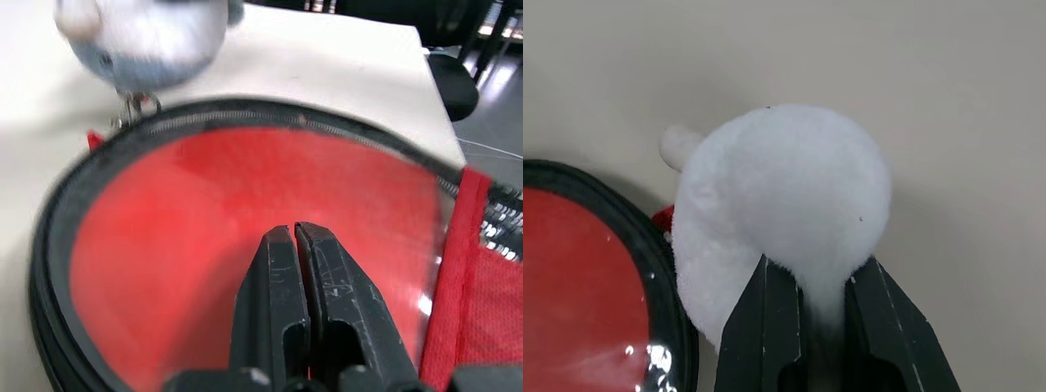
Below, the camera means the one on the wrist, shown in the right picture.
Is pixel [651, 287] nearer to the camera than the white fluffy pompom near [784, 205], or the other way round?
Should be the white fluffy pompom near [784, 205].
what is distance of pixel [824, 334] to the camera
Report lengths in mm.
Approximately 71 mm.
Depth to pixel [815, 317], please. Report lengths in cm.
It's 7 cm away.
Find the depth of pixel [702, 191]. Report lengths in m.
About 0.09 m.
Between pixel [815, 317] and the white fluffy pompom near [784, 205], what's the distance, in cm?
Estimated: 2 cm.
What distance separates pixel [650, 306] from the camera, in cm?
16 cm.
